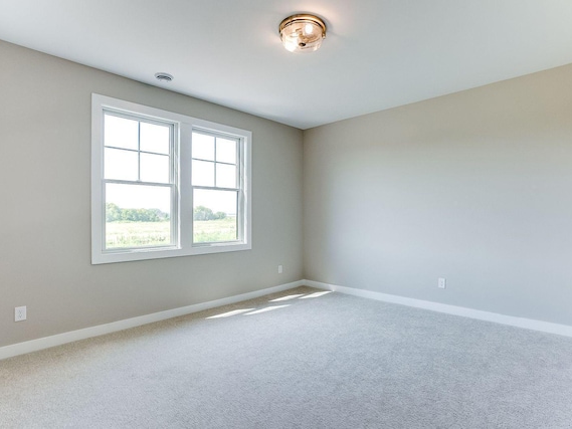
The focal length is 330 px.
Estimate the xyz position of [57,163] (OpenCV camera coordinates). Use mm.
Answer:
(-2095, -471, 3054)

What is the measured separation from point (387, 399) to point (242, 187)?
10.8ft

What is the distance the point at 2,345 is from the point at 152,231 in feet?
5.21

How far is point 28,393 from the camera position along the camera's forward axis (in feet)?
7.19

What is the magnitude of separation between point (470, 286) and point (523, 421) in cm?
210

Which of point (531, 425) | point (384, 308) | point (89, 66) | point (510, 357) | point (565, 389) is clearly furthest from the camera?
point (384, 308)

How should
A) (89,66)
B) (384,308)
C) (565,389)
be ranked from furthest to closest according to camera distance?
(384,308) → (89,66) → (565,389)

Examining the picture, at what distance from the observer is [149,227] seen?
3.76m

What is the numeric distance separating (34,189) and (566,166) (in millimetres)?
4950

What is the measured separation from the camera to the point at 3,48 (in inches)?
109

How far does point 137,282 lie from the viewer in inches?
141

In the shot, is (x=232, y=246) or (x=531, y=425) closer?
(x=531, y=425)

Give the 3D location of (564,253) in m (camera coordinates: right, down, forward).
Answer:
(2.71, 0.38, 3.20)

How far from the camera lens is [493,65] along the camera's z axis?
3.17 meters

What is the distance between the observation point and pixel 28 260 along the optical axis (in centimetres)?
288

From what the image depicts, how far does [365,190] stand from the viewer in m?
4.78

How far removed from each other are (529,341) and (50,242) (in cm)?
448

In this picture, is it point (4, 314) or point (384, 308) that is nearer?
point (4, 314)

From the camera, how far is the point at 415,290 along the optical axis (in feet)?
14.0

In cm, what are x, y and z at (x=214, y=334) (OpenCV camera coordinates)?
(-71, 119, 329)

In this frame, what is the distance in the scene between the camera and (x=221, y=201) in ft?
14.8

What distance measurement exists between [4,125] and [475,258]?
479cm

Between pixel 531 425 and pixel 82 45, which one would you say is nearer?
pixel 531 425
